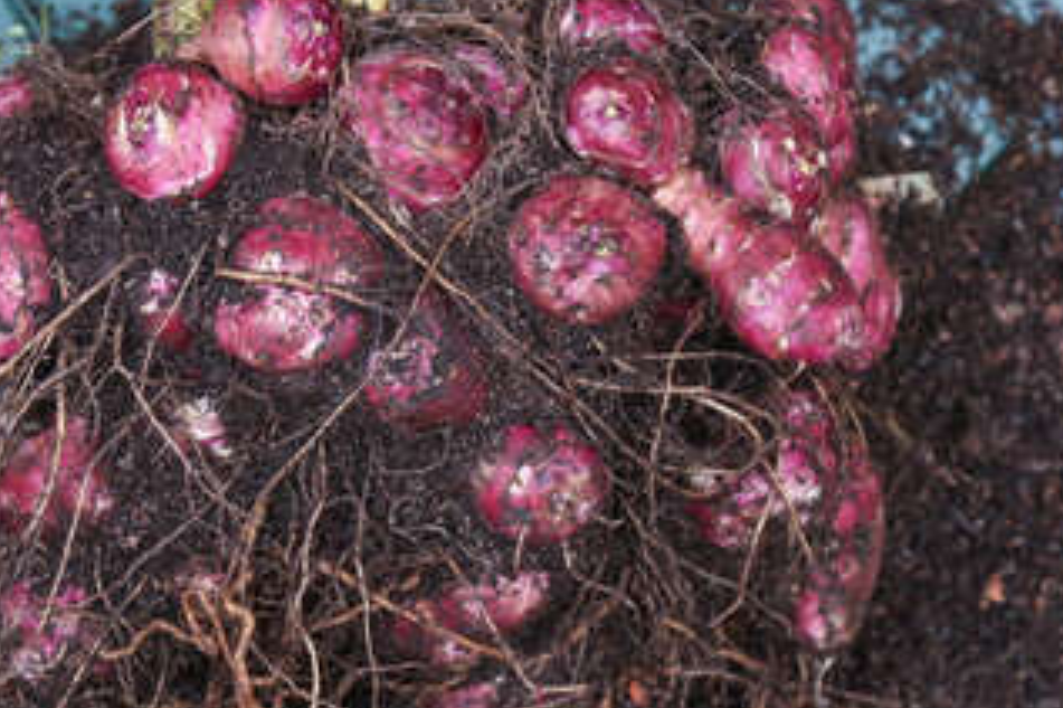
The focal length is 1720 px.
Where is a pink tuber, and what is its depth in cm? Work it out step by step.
Location: (769, 280)
Edge pixels: (665, 186), (863, 367)
Span in the image = sqrt((863 - 665)^2 + (367 - 186)^2) = 268 px
Actual span: about 6.9 cm
Depth = focal length * actual span / span in the image = 1720 * 6.9 / 268 = 44.3 cm
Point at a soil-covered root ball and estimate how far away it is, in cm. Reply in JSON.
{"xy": [383, 407], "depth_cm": 44.2}
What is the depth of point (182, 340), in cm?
45.7
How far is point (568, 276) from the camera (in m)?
0.436
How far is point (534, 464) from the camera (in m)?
0.447
